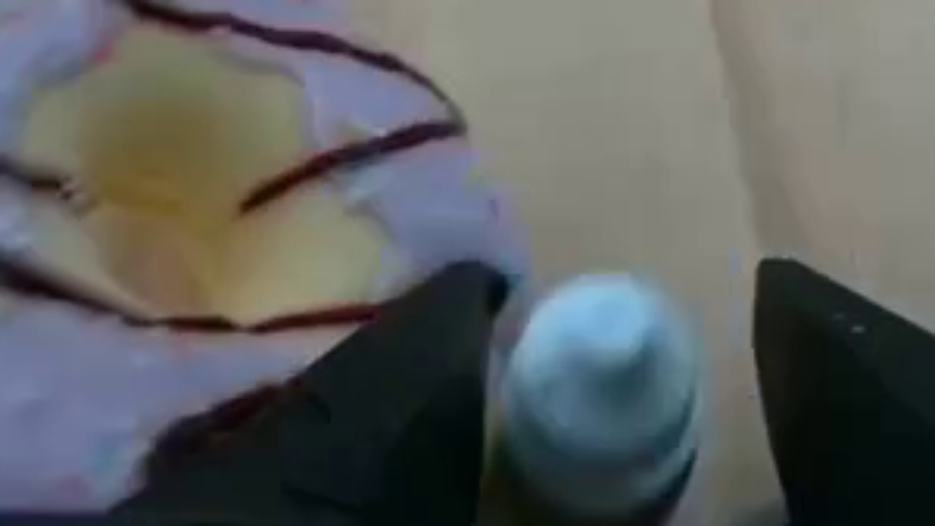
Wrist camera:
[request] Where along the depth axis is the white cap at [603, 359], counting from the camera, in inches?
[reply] 3.6 inches
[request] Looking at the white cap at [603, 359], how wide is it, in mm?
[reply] 18 millimeters
